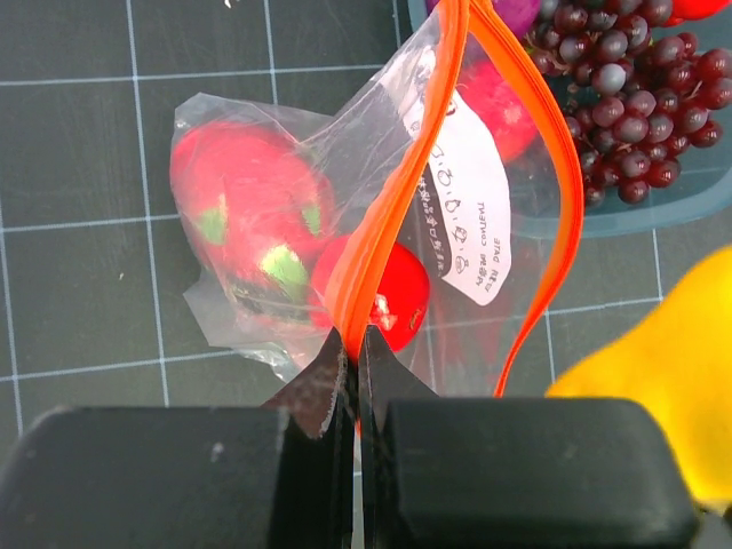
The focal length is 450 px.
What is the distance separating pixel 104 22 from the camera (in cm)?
33.6

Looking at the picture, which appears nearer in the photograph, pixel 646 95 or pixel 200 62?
pixel 646 95

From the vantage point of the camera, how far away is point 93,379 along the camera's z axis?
0.331 m

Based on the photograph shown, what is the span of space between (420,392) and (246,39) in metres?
0.350

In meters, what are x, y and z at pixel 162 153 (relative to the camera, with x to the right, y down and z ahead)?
(-0.155, -0.093, 0.339)

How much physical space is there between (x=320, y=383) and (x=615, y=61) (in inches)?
12.83

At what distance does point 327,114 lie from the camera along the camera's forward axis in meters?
0.356

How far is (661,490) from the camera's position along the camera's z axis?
0.101 feet

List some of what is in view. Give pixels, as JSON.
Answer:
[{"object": "white label", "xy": [471, 229]}]

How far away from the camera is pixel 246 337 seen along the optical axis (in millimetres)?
335

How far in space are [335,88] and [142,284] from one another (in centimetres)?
21.3

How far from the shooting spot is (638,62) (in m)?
0.333

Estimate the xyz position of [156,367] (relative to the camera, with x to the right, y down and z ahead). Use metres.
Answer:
(-0.159, 0.068, 0.337)

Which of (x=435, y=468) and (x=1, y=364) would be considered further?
(x=1, y=364)

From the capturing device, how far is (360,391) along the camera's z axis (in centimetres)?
9.2

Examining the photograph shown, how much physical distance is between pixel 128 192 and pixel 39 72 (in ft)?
0.356

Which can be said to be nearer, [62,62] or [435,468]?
[435,468]

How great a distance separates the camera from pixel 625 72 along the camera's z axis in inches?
11.95
